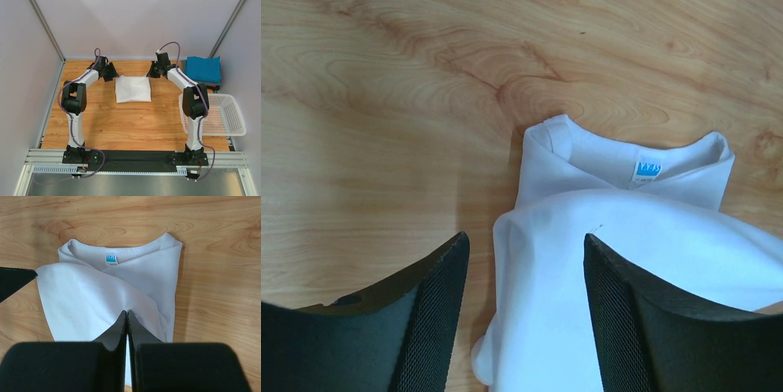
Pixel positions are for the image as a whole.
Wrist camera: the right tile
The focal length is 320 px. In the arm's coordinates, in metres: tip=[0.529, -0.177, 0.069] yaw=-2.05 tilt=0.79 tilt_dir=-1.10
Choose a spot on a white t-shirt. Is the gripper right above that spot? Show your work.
White t-shirt: at (628, 246)
Going straight down, the gripper lands at: (515, 235)
Error right in the image ≈ 0.070 m
Error up in the image ≈ -0.016 m
Image right, in the arm's axes = (cos(yaw), sin(yaw)) = (cos(-2.05), sin(-2.05)) = (-0.461, -0.887)
Image up, in the arm's axes = (-sin(yaw), cos(yaw)) = (0.887, -0.461)
Move = error right * image right + error up * image up = 0.070 * (-0.461, -0.887) + (-0.016) * (0.887, -0.461) = (-0.046, -0.055) m
Goal = tip + move = (0.529, -0.177) + (-0.046, -0.055) = (0.483, -0.232) m
Distance to move = sqrt((-0.046)^2 + (-0.055)^2) = 0.072 m
Lined up (within 0.02 m)? 0.072 >= 0.02, so no
